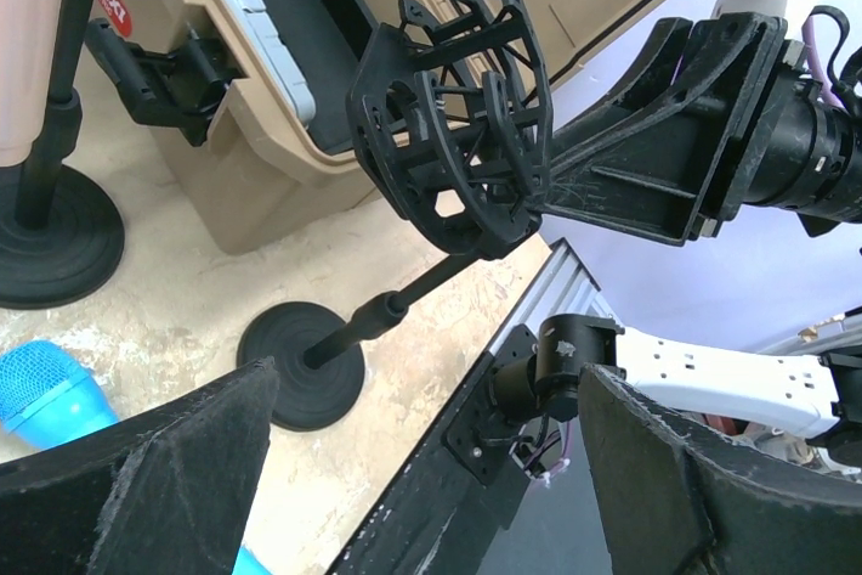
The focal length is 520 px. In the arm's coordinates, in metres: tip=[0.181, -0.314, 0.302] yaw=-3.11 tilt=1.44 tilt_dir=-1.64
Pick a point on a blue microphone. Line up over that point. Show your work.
Blue microphone: pixel (41, 393)
Spot straight below the gripper: (171, 511)
Gap right in the picture ~ -0.092 m
Gap up in the picture ~ 0.046 m
Picture right, in the arm's axes = (cos(yaw), sin(yaw)) = (cos(-3.11), sin(-3.11)) = (-1.000, -0.032)
Picture up, in the arm's axes = (-sin(yaw), cos(yaw)) = (0.032, -1.000)
Move = gap right * picture right + gap up * picture up = -0.092 * (-1.000, -0.032) + 0.046 * (0.032, -1.000) = (0.093, -0.043) m
New position = tip + move = (0.181, -0.314) + (0.093, -0.043) = (0.274, -0.357) m
Distance to move = sqrt(0.093**2 + (-0.043)**2) = 0.102 m
Already lined up (within 0.02 m)? 0.102 >= 0.02, so no
